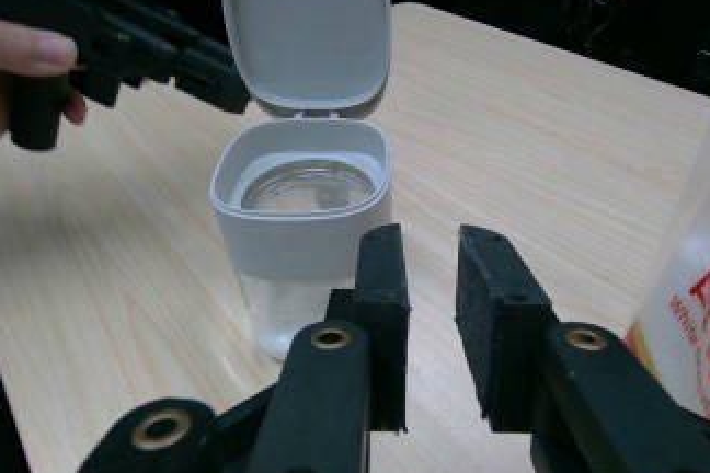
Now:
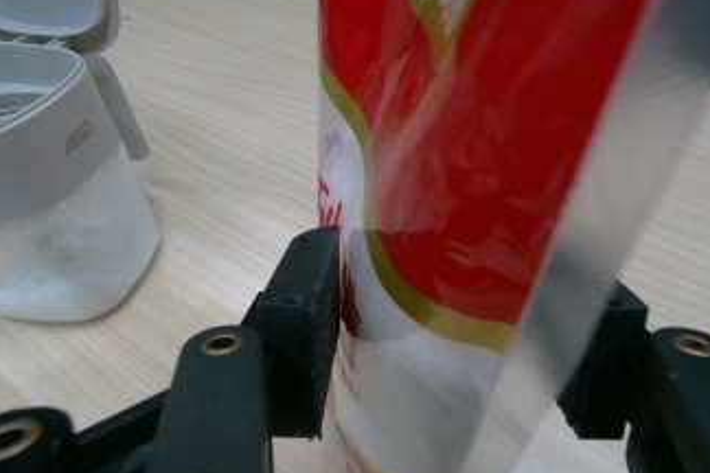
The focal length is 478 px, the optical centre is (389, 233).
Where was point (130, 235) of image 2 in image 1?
hidden
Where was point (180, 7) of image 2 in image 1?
hidden
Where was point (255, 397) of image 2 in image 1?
on the gripper
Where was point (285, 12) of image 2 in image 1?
[486, 63]
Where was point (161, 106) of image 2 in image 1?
hidden
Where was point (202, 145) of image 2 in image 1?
[431, 195]
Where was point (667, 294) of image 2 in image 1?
out of view
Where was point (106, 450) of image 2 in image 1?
on the gripper
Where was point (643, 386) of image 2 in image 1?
on the gripper
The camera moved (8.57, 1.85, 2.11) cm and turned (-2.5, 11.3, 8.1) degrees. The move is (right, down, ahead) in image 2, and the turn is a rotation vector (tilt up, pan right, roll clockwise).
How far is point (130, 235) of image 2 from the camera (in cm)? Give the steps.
Same point in image 1: hidden, so can't triangulate
Depth by eye ≈ 22.9 cm
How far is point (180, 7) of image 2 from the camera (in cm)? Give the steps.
Same point in image 1: hidden, so can't triangulate
Depth by eye ≈ 51.4 cm
